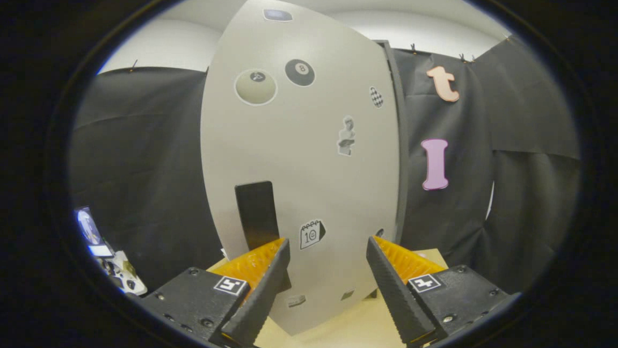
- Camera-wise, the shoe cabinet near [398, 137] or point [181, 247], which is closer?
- That's the shoe cabinet near [398, 137].
